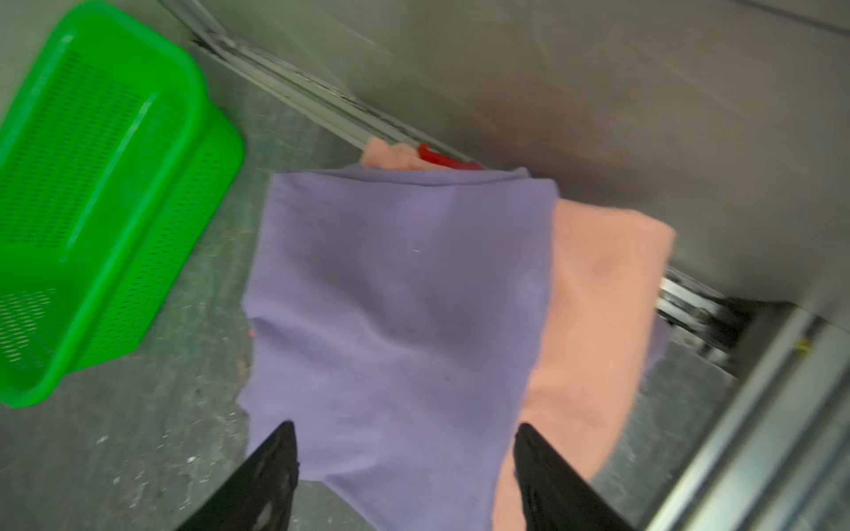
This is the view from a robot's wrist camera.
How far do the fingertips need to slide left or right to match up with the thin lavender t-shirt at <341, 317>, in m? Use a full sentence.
For the fingers to line up with the thin lavender t-shirt at <341, 317>, the hand should shift 0.037 metres to the left.

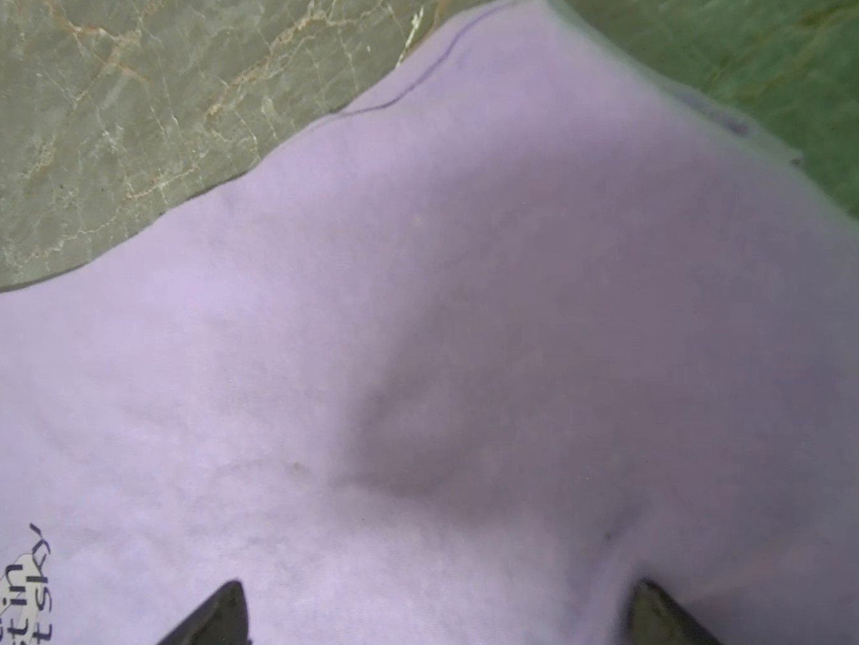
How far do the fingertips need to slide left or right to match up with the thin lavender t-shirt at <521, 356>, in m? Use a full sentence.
For the fingers to line up with the thin lavender t-shirt at <521, 356>, the hand should shift 0.020 metres to the right.

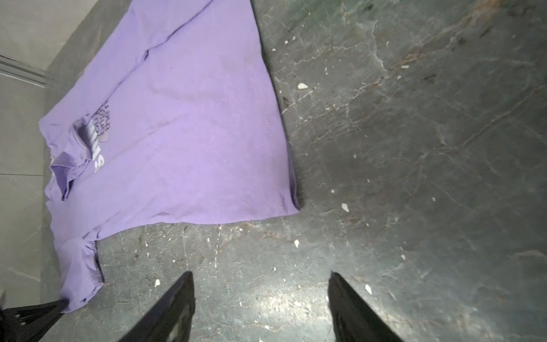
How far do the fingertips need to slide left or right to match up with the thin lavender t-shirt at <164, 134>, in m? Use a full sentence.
For the fingers to line up with the thin lavender t-shirt at <164, 134>, the hand should shift 0.132 metres to the left.

